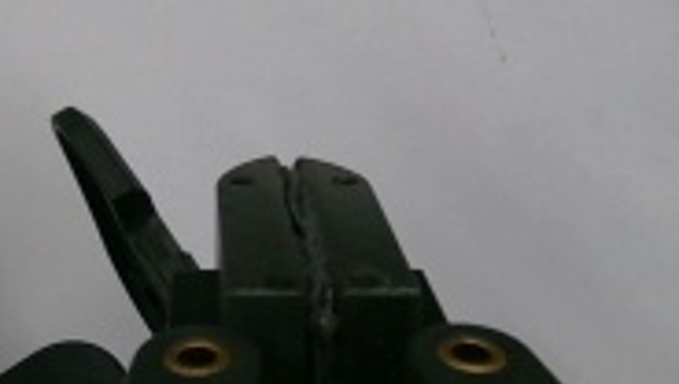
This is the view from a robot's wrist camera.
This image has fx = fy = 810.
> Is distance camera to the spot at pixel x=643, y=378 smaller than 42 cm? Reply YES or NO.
YES.
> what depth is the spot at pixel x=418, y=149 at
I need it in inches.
Approx. 12.2 in.
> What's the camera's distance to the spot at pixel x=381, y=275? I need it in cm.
Approx. 8.3 cm.
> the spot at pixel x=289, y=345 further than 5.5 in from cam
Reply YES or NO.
NO.
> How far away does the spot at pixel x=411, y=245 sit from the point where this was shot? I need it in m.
Approx. 0.291 m.
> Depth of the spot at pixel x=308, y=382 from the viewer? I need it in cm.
Approx. 8.2 cm.
